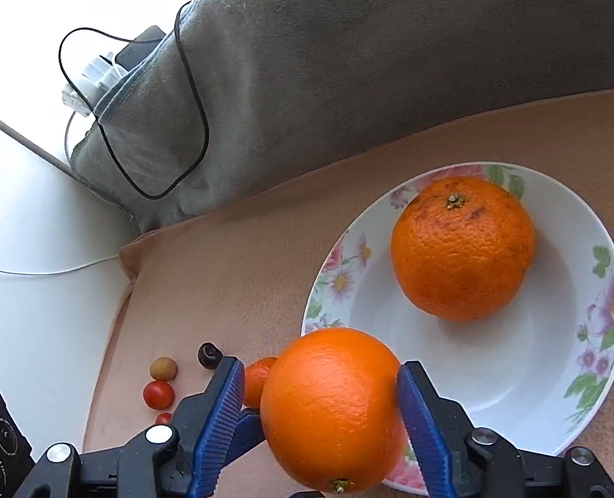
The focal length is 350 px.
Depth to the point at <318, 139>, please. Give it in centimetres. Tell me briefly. Looks like 27.1 centimetres.
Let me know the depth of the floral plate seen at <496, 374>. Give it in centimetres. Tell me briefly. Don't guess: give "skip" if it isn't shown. Maybe 15.0 centimetres.
